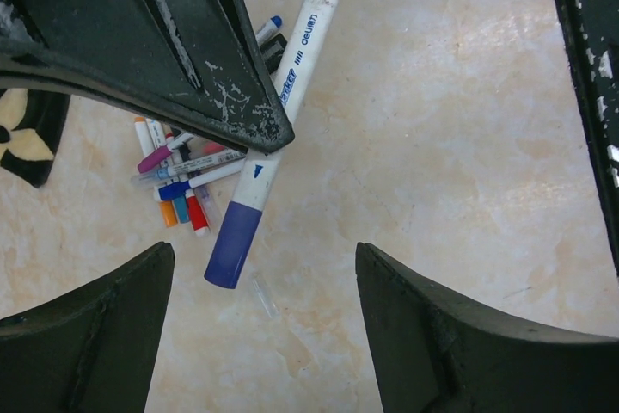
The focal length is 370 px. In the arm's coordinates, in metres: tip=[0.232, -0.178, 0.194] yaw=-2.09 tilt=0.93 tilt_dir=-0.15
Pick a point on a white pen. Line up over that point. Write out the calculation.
White pen: pixel (284, 86)
Spot straight below the gripper: (263, 254)
Offset right in the picture: about 0.011 m
Offset up in the picture: about 0.064 m
Picture right, in the arm's axes = (cos(yaw), sin(yaw)) = (cos(-2.09), sin(-2.09)) = (-0.496, -0.868)
Picture up, in the arm's axes = (-sin(yaw), cos(yaw)) = (0.868, -0.496)
Move = offset right * picture right + offset up * picture up = 0.011 * (-0.496, -0.868) + 0.064 * (0.868, -0.496) = (0.050, -0.041) m
Target = tip + move = (0.232, -0.178) + (0.050, -0.041) = (0.282, -0.219) m
Length of the move = sqrt(0.050^2 + (-0.041)^2) = 0.065 m
Lined up to begin with (within 0.02 m)? 0.065 >= 0.02, so no
